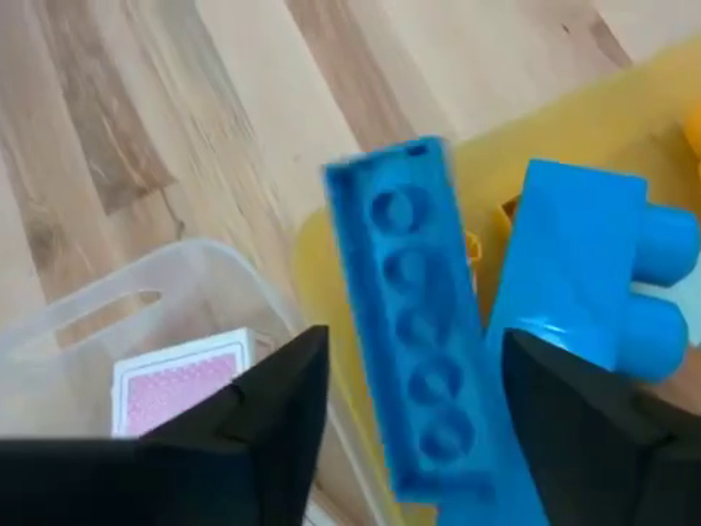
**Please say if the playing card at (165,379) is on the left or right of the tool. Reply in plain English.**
In the photo, the playing card at (165,379) is found to the left of the gripper.

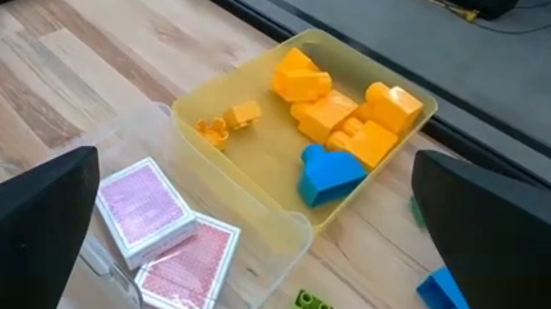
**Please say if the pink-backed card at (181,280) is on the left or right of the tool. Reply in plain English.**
In the photo, the pink-backed card at (181,280) is found to the left of the gripper.

